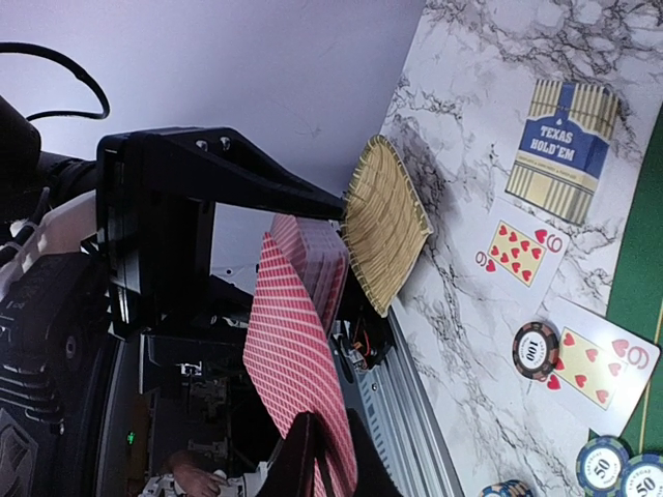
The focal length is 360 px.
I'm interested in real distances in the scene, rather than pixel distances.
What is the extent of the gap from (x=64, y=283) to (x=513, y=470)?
291 millimetres

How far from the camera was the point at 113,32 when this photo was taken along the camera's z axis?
1.285 ft

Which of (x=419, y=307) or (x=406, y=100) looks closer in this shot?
(x=419, y=307)

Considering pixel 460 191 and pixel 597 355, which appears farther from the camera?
pixel 460 191

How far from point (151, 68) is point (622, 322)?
1.962 ft

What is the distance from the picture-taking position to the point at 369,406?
0.438m

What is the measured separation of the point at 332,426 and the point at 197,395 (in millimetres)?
3463

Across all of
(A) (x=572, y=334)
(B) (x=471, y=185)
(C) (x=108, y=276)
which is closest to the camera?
(C) (x=108, y=276)

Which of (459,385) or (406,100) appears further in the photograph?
(406,100)

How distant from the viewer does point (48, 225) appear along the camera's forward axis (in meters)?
0.102

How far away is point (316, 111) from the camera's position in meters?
0.536

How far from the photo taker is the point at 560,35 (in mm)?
200

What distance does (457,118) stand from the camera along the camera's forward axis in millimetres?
334

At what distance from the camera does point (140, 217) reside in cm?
12.9

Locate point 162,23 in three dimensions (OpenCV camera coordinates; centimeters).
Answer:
(-22.8, -31.5, 40.3)

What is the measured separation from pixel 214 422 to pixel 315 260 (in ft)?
11.287

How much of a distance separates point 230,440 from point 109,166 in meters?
3.118

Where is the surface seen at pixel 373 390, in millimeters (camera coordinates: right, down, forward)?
(63, 181, 420)

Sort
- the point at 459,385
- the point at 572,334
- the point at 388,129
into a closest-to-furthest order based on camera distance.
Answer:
the point at 572,334 < the point at 459,385 < the point at 388,129

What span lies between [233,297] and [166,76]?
1.397 ft

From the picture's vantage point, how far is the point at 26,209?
142 millimetres

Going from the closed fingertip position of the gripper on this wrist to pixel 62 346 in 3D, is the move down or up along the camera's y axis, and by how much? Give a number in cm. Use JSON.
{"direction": "up", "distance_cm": 2.4}

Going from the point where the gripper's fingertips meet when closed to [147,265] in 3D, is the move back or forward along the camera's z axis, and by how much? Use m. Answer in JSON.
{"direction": "forward", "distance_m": 0.047}

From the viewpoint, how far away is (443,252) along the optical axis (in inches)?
13.35

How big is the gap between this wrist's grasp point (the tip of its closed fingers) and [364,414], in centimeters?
39.8

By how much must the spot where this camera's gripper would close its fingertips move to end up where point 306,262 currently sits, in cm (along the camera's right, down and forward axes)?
(-0.6, -4.7, 1.3)

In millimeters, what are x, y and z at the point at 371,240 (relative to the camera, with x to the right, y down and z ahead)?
(64, -7, 469)
